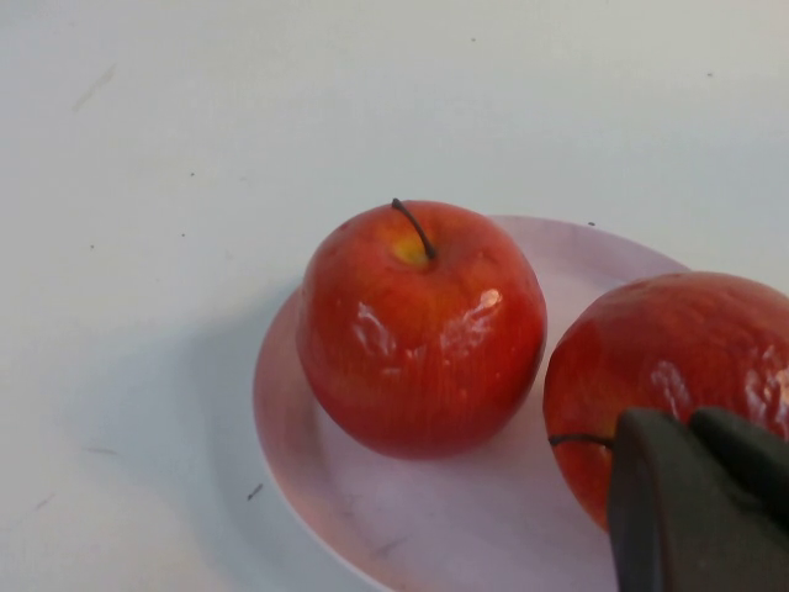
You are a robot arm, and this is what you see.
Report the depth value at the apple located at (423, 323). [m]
approx. 0.206 metres
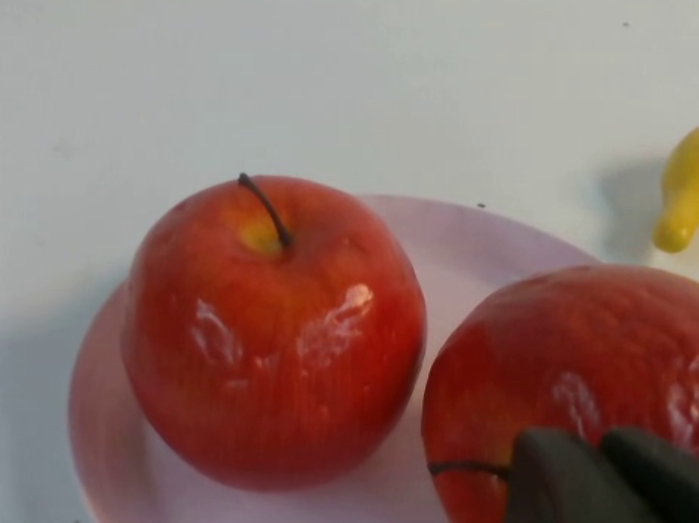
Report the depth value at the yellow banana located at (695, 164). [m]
approx. 0.333 metres
